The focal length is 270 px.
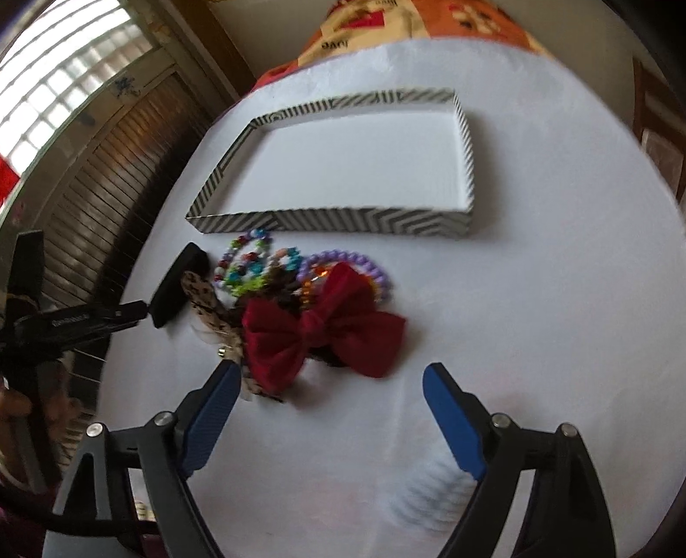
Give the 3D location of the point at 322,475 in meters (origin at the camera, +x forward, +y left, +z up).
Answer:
(0.158, 0.013, -0.144)

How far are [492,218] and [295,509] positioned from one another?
0.972 ft

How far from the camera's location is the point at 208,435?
0.07 m

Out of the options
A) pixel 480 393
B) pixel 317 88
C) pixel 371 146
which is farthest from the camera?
pixel 317 88

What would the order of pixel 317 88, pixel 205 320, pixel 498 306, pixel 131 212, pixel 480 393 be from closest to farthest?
pixel 480 393 < pixel 498 306 < pixel 205 320 < pixel 317 88 < pixel 131 212

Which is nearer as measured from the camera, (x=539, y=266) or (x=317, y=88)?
(x=539, y=266)

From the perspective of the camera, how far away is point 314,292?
7.89 inches

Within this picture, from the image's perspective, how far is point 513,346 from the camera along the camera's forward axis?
0.530ft

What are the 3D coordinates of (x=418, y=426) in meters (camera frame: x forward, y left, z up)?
(0.158, -0.053, -0.100)

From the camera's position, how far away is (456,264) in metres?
0.20

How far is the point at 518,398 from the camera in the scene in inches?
5.67

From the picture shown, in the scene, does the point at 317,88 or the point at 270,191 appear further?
the point at 317,88

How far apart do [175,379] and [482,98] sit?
0.55 meters

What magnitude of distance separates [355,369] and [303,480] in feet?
0.33

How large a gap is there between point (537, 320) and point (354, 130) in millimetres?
314

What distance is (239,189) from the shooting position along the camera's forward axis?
34.3 cm

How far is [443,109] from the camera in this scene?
29.6 centimetres

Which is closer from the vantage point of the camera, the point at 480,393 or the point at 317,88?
the point at 480,393

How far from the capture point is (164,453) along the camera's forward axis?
5.0 cm

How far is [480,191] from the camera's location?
228 mm

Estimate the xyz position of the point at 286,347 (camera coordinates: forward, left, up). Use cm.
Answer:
(16.8, 3.7, -4.4)

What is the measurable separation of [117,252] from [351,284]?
0.54 metres

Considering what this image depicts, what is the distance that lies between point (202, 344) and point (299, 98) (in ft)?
1.36
